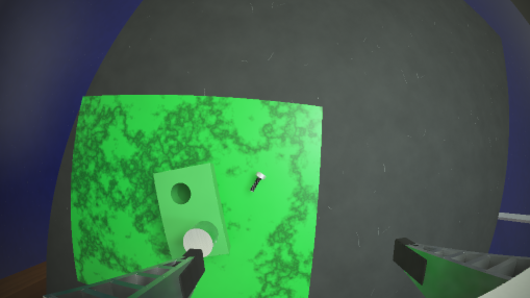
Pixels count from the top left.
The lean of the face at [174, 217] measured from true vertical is 90 deg.
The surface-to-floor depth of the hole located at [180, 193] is 3 cm.
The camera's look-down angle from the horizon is 82 deg.
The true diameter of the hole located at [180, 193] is 3 cm.
